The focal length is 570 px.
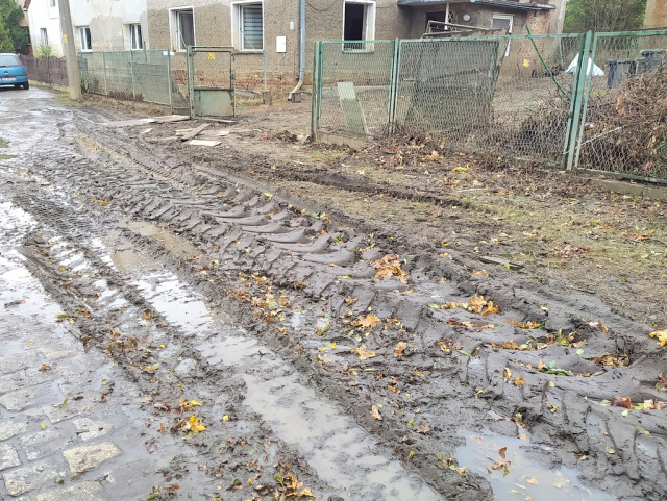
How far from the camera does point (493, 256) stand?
5551 millimetres

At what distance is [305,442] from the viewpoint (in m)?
3.23

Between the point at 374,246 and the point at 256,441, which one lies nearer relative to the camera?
the point at 256,441

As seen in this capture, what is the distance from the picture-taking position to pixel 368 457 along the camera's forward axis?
3.10 m

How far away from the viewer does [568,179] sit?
26.6 ft

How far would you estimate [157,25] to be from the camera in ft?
77.8

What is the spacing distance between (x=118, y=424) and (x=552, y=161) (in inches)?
282

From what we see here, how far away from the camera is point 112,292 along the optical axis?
521 centimetres

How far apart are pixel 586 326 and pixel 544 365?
620 mm

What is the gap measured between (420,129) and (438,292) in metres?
5.91

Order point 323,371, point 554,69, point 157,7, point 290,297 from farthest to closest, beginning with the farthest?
point 157,7
point 554,69
point 290,297
point 323,371

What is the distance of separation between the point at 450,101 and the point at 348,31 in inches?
542

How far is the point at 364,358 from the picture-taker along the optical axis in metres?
4.03

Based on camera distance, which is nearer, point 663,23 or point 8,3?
point 663,23

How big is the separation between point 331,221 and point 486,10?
1782 centimetres

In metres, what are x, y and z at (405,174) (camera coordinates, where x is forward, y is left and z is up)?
(8.95, -1.13, 1.19)

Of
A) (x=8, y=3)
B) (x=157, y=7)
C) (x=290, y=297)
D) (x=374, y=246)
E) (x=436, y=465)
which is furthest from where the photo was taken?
(x=8, y=3)

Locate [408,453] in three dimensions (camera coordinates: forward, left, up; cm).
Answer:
(310, -40, -110)

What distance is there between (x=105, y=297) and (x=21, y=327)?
75 centimetres

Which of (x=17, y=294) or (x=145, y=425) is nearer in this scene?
(x=145, y=425)

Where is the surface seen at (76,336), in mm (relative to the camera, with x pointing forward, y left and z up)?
(4387, 1973, -664)

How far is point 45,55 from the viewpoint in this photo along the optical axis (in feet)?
105

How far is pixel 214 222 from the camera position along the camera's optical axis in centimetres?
684
